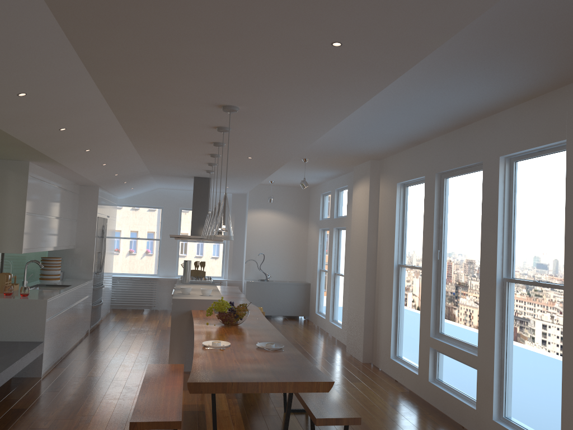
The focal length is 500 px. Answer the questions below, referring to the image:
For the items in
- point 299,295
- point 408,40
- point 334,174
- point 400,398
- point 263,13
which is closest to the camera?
point 263,13

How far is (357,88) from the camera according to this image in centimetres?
311

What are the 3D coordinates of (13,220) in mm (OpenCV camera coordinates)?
(-2880, 62, 5228)

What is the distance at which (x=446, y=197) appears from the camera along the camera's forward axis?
505cm

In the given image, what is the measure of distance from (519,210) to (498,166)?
1.33 ft

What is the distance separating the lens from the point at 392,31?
2.26 meters

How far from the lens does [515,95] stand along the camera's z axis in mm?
3660

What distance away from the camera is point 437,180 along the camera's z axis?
5.15m

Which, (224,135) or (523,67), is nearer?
(523,67)

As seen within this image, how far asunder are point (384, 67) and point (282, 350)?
2246mm

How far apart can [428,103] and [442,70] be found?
760mm

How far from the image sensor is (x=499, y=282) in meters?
4.04

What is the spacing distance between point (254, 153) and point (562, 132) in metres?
3.15

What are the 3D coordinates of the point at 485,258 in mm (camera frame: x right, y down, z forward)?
(1682, 371, 4195)

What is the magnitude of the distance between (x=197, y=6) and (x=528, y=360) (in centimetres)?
336

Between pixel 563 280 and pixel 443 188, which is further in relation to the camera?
pixel 443 188

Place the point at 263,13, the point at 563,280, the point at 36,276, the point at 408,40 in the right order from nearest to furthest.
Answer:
the point at 263,13, the point at 408,40, the point at 563,280, the point at 36,276

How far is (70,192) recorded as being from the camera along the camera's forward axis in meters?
7.22

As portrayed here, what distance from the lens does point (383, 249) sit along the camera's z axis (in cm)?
640

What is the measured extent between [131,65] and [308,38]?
44.5 inches

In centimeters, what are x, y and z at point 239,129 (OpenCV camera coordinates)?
(-42, -76, 443)

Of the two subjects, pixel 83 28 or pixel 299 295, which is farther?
pixel 299 295

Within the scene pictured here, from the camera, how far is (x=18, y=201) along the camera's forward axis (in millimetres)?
5248
